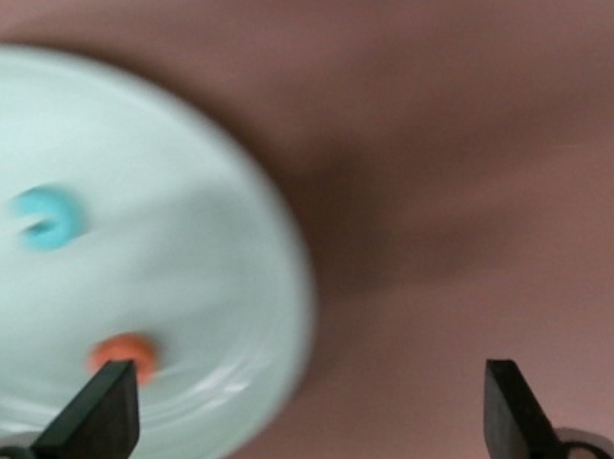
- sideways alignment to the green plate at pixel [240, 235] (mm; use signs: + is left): 31
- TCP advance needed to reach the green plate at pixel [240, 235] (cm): 6.0
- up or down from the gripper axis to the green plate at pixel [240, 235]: up
